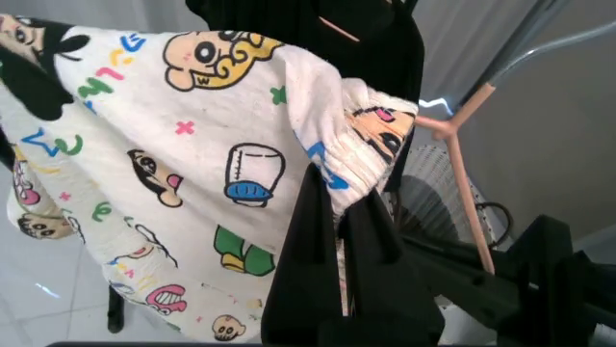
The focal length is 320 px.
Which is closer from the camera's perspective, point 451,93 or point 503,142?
point 503,142

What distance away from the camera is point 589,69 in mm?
1150

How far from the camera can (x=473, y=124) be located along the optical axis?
5.277 feet

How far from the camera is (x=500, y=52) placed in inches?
63.45

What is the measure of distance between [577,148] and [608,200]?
0.212 m

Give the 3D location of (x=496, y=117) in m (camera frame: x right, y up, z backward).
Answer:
(0.919, 0.280, -1.509)

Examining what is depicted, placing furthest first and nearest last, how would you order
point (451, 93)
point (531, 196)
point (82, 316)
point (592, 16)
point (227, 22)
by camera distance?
1. point (451, 93)
2. point (531, 196)
3. point (592, 16)
4. point (82, 316)
5. point (227, 22)

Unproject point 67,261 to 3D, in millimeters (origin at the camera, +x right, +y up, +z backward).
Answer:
(-820, -298, -1059)

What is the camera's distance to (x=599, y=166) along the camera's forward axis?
1.137 metres

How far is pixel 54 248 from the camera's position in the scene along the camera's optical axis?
1073 millimetres

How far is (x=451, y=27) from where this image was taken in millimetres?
1503

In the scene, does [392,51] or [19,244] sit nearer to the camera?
[392,51]

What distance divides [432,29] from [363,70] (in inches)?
48.52

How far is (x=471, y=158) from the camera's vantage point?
163.7 centimetres

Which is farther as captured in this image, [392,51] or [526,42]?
[526,42]

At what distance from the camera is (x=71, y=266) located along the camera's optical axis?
105.3 centimetres

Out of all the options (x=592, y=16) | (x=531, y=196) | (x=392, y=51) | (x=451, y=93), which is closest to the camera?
(x=392, y=51)

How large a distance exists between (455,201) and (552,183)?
1.889 ft

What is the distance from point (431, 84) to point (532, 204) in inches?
34.18

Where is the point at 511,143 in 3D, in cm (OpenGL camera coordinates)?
(94.7, 14.7, -143.7)

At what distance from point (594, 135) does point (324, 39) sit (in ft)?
4.003

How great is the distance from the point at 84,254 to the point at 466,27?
1.909m

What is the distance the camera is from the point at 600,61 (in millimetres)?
1121
